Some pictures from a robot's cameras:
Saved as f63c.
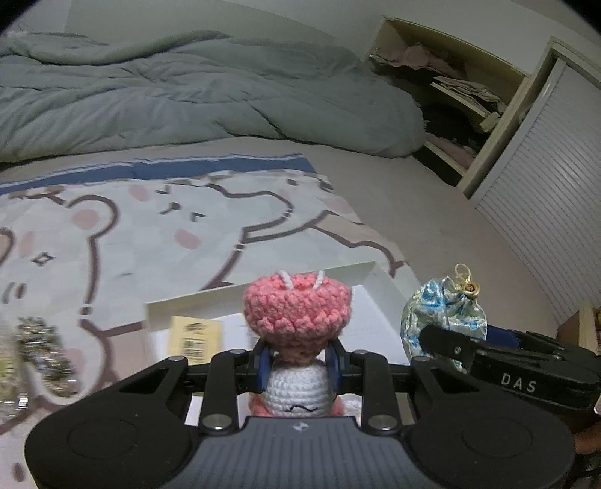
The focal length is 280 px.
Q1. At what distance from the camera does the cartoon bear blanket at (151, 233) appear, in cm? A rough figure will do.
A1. That's 36 cm.

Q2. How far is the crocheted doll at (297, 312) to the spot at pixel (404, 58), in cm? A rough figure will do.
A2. roughly 143 cm

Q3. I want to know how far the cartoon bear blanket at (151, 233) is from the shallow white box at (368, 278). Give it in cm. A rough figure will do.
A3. 33 cm or so.

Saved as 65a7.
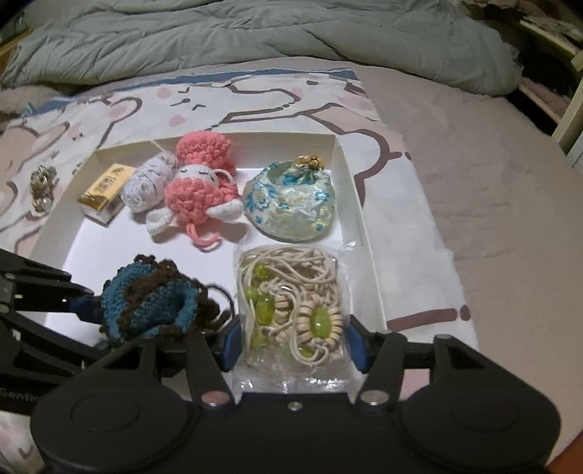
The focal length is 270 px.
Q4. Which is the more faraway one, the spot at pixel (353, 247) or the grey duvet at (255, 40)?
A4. The more distant is the grey duvet at (255, 40).

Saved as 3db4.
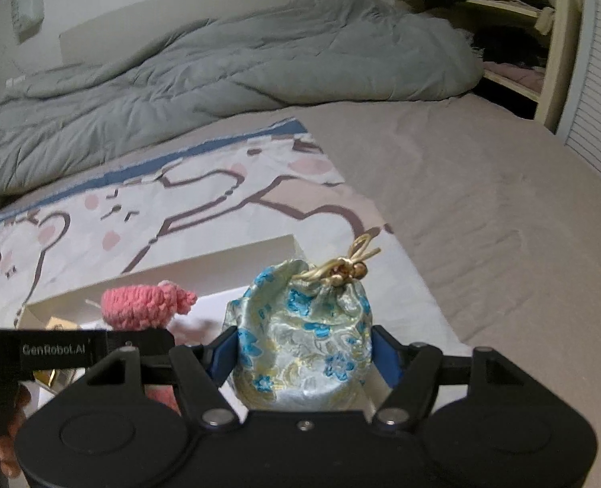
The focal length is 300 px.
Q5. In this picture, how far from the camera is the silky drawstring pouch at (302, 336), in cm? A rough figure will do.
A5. 12 cm, roughly.

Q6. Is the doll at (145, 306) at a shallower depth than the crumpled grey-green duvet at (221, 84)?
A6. Yes

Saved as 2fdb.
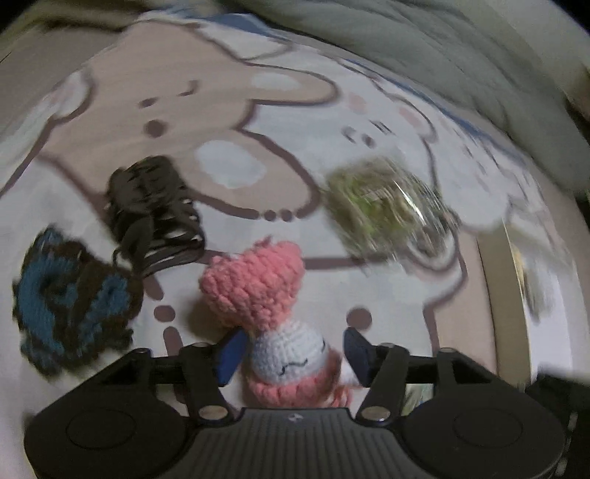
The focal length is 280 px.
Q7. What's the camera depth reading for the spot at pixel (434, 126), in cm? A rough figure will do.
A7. Estimated at 39 cm.

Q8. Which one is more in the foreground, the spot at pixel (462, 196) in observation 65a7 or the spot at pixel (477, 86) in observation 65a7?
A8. Looks like the spot at pixel (462, 196) in observation 65a7.

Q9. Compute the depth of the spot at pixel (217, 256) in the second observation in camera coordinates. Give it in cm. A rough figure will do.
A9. Around 24 cm.

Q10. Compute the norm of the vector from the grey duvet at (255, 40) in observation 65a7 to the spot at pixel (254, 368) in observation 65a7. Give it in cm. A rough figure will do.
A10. Around 77 cm.

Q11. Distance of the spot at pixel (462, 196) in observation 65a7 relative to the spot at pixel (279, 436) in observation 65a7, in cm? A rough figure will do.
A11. Looks like 41 cm.

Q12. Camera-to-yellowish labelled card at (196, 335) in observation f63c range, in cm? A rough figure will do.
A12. I'd say 26 cm.

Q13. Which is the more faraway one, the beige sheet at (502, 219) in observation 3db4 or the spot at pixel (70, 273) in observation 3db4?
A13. The beige sheet at (502, 219) in observation 3db4 is the farther one.

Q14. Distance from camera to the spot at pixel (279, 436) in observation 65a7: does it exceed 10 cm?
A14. No

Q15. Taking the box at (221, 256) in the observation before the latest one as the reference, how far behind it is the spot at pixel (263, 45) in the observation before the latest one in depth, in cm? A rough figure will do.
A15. 49 cm, approximately.

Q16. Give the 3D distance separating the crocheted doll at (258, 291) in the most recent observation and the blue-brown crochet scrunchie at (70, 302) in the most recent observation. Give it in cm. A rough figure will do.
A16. I'd say 10 cm.

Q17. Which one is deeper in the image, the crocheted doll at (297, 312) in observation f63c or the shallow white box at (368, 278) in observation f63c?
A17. The shallow white box is more distant.

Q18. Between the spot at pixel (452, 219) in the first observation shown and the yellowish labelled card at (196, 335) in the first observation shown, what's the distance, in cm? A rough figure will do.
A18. Somewhere around 83 cm.

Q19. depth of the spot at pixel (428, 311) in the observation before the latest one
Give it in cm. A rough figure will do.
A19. Depth: 24 cm.

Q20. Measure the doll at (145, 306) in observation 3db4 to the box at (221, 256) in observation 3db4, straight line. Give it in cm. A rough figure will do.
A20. Just about 9 cm.

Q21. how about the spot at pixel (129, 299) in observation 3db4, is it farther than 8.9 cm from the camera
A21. Yes

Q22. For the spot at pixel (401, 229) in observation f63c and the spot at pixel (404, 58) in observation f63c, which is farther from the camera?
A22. I think the spot at pixel (404, 58) in observation f63c.

